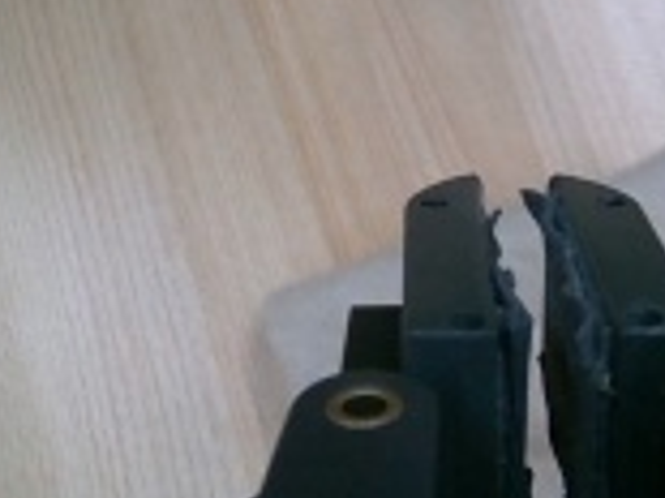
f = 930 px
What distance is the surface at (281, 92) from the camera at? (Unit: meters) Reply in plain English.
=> Somewhere near 0.198 m.
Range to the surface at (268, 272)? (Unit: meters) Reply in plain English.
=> 0.187 m from the camera.
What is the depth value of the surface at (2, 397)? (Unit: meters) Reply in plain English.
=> Depth: 0.185 m.
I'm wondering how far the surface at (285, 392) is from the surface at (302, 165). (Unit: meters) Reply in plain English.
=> Looks like 0.046 m.
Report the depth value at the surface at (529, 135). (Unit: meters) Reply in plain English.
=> Roughly 0.189 m from the viewpoint.
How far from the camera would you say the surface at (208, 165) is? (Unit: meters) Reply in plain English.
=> Roughly 0.195 m from the viewpoint.
